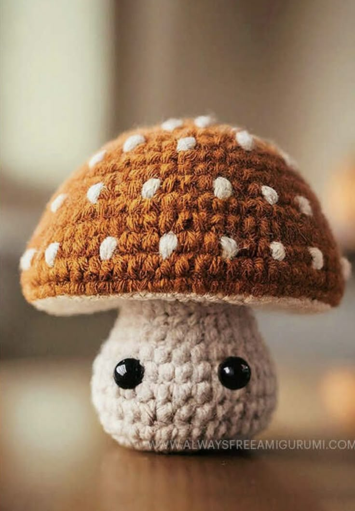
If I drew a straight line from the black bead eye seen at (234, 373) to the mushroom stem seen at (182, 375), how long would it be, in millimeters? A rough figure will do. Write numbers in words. fifteen millimetres
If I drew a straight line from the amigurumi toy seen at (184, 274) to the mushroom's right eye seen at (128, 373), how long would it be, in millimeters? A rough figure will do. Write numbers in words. forty-one millimetres
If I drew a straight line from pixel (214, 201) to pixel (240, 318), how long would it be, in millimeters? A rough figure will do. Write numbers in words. forty-six millimetres
